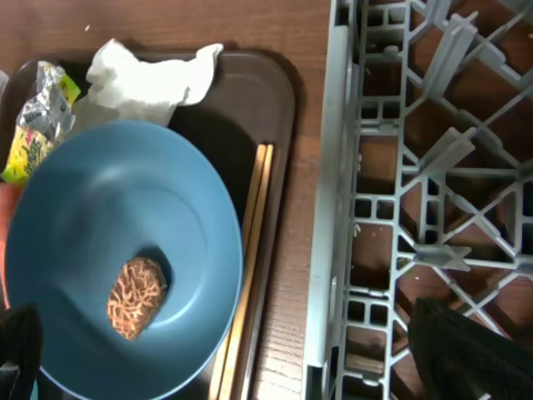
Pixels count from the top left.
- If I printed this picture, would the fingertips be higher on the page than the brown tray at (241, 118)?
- Nope.
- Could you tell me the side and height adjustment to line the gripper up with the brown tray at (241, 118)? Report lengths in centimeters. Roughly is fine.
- The move is 1 centimetre right and 1 centimetre up.
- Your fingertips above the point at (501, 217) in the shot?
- Nope.
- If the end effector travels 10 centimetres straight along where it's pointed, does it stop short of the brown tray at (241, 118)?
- Yep
